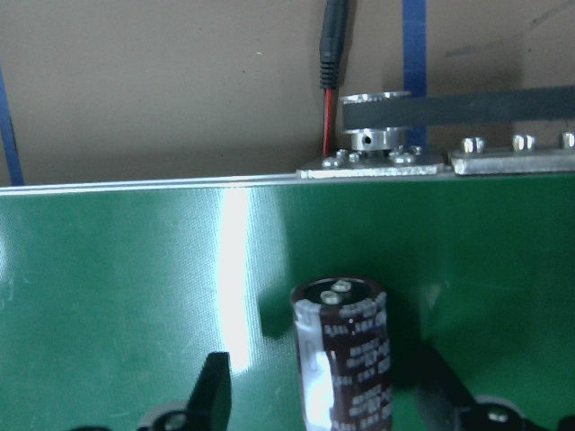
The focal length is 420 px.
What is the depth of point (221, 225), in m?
0.160
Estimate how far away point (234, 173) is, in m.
0.224
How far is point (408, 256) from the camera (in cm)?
14.5
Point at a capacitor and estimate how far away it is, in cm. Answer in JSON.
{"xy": [340, 316], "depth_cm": 12.6}
